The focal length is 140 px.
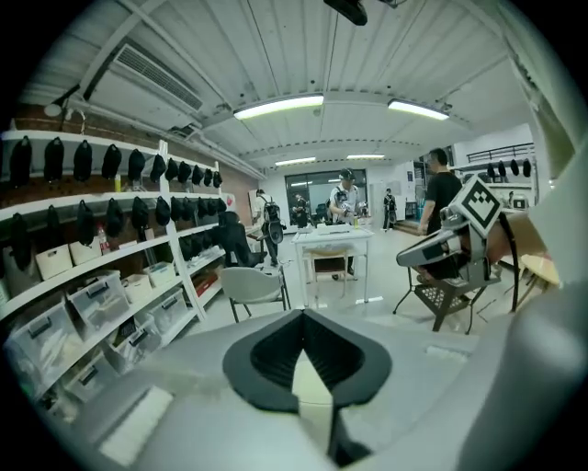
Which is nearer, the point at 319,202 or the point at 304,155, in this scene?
the point at 304,155

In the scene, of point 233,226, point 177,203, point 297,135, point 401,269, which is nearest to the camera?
point 177,203

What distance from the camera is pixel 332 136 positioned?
284.5cm

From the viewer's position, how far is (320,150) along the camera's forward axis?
11.218 ft

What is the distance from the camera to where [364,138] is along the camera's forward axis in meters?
2.864

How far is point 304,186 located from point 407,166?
13.169ft

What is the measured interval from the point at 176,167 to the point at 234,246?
43.70 inches

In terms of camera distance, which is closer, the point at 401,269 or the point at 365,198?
the point at 401,269

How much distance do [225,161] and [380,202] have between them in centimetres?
485.1

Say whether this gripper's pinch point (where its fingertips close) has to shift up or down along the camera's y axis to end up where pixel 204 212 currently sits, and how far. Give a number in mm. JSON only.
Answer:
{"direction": "up", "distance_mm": 379}

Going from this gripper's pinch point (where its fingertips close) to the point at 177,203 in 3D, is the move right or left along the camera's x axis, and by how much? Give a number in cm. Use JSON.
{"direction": "left", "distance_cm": 118.1}

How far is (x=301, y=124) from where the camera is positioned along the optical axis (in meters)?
2.307

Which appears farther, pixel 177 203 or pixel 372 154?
pixel 372 154

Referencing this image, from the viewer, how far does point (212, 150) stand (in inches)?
83.39

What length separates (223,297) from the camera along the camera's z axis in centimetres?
171.7

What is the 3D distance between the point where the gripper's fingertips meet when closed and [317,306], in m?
1.504

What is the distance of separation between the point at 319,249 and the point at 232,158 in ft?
9.628

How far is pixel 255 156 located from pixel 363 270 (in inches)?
145.66

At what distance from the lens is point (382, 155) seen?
3271 mm

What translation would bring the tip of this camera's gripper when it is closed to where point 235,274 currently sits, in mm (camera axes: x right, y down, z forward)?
(-369, 162, 658)

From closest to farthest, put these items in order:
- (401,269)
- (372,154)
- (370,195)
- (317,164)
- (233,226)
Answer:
(233,226), (401,269), (372,154), (317,164), (370,195)

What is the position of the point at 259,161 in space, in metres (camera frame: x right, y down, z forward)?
(-1.111, -2.299, 3.763)

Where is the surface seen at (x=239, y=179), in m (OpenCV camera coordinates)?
(-1.654, -1.687, 3.659)

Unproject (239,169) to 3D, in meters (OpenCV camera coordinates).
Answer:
(-1.638, -1.959, 3.560)

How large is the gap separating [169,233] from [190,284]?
0.577 meters

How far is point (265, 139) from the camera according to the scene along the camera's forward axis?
108.31 inches

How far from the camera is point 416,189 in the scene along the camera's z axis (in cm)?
434.0
